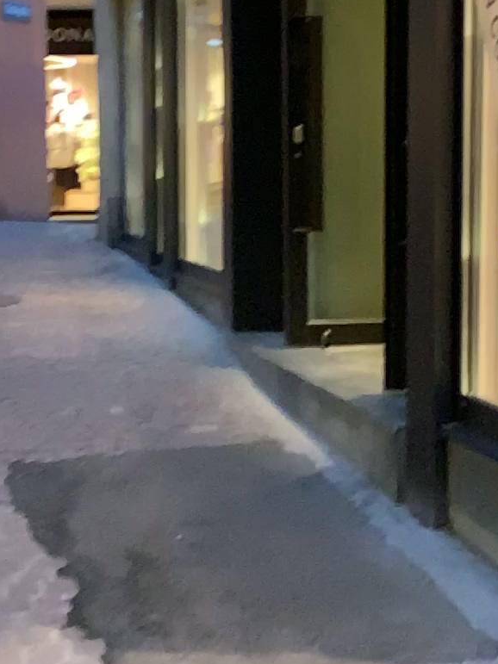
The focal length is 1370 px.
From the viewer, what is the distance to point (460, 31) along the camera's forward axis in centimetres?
389

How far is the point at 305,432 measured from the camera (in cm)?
471

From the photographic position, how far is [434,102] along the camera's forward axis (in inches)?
155

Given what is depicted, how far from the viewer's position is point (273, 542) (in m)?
3.83

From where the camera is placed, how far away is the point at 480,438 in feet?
12.5

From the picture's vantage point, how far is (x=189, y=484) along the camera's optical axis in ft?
14.0

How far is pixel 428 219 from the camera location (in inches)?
157

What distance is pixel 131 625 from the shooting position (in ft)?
10.7

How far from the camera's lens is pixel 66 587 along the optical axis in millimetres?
3513

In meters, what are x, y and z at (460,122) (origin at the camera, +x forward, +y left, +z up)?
(3.95, -0.62, 0.61)
